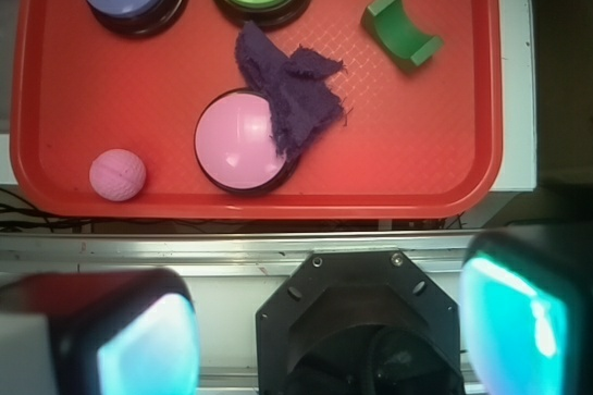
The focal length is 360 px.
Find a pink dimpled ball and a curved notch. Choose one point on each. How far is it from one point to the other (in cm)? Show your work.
Pink dimpled ball: pixel (116, 174), depth ≈ 26.5 cm
Curved notch: pixel (403, 29), depth ≈ 28.8 cm
Difference in the image plane ≈ 24.9 cm
Depth difference = 28.8 - 26.5 = 2.3 cm
Total distance = √(difference in the image plane² + depth difference²) = √(24.9² + 2.3²) = 25.0 cm
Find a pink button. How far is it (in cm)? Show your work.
Pixel: (239, 144)
Edge pixels: (221, 96), (251, 187)
Size in the image = √((251 - 221)² + (187 - 96)²) = 96 px
Physical size ≈ 7.0 cm
Depth = focal length · physical size / size in the image = 360 · 7.0 / 96 = 26.2 cm
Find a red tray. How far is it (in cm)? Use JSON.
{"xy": [42, 58], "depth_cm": 28.8}
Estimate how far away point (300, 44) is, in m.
0.294
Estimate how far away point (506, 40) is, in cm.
30.4
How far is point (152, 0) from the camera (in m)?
0.264
